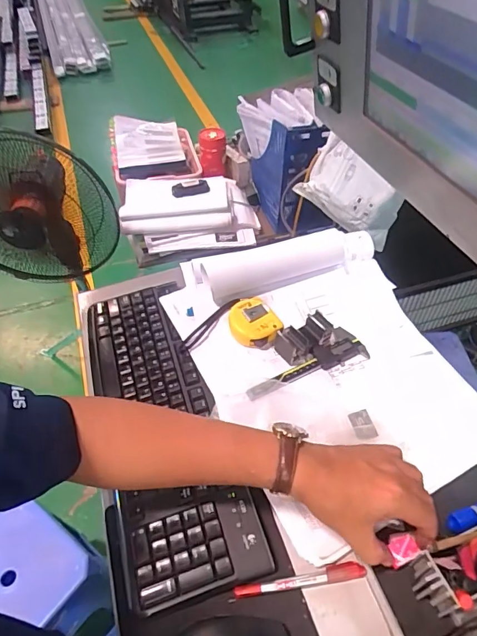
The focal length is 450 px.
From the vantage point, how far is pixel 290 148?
116.4 centimetres

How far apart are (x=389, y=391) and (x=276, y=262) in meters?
0.235

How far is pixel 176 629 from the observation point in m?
0.428

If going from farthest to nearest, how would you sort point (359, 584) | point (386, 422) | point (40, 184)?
1. point (40, 184)
2. point (386, 422)
3. point (359, 584)

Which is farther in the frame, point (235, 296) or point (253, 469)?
point (235, 296)

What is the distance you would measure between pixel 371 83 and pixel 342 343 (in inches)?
12.67

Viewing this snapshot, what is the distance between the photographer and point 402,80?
45.0 cm

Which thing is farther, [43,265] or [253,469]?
[43,265]

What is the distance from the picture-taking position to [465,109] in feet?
1.266

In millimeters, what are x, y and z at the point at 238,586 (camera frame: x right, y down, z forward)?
(0, 268, 445)

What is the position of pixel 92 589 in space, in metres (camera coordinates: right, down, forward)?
(-0.324, 0.601, 0.989)

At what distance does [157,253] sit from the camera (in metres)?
1.267

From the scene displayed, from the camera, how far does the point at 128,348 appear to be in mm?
636

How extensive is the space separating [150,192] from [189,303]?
0.854 metres

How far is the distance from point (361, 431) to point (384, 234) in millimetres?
503

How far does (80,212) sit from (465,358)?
4.167ft

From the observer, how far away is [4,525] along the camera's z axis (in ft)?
3.154

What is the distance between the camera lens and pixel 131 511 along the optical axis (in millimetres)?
496

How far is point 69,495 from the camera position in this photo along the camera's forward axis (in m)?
1.560

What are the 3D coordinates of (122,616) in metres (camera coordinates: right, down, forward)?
(-0.112, 0.288, 0.431)

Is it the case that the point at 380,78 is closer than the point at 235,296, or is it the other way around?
the point at 380,78

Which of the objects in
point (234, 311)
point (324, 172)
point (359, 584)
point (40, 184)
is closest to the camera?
point (359, 584)

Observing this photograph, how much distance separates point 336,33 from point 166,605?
2.117 ft
